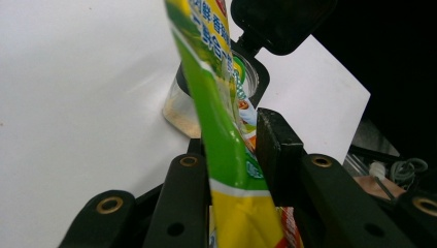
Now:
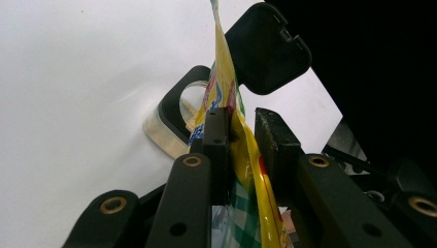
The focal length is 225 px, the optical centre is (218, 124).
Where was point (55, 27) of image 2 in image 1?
[66, 23]
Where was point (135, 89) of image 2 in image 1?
[150, 76]
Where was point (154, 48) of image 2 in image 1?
[164, 37]
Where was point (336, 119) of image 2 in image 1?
[364, 97]
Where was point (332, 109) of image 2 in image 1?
[357, 87]
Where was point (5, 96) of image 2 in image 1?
[21, 88]
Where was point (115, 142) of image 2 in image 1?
[135, 129]
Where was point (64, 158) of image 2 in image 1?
[82, 147]
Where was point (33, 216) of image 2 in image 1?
[53, 209]
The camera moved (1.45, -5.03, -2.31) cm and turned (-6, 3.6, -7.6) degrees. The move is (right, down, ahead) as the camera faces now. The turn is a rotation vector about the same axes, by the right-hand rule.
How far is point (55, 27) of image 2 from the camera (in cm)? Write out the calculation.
In image 1: (66, 23)
Lens distortion: small
Corrected for the turn = (66, 23) rotated by (6, -3.6, 7.6) degrees = (52, -35)
Disparity in y = -35 - 27 = -62 px
Pixels from centre = -35 - 124 = -159 px
Depth = (focal length × move down - pixels from centre × move ahead) / disparity = (225 × (-5.03) - (-159) × (-2.31)) / (-62) = (-1131.75 - 367.29) / (-62) = -1499.04 / (-62) = 24.2 cm
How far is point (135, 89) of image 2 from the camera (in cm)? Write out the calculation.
In image 1: (150, 76)
Lens distortion: small
Corrected for the turn = (150, 76) rotated by (6, -3.6, 7.6) degrees = (141, 39)
Disparity in y = 39 - 89 = -50 px
Pixels from centre = 39 - 124 = -85 px
Depth = (focal length × move down - pixels from centre × move ahead) / disparity = (225 × (-5.03) - (-85) × (-2.31)) / (-50) = (-1131.75 - 196.35) / (-50) = -1328.1 / (-50) = 26.6 cm
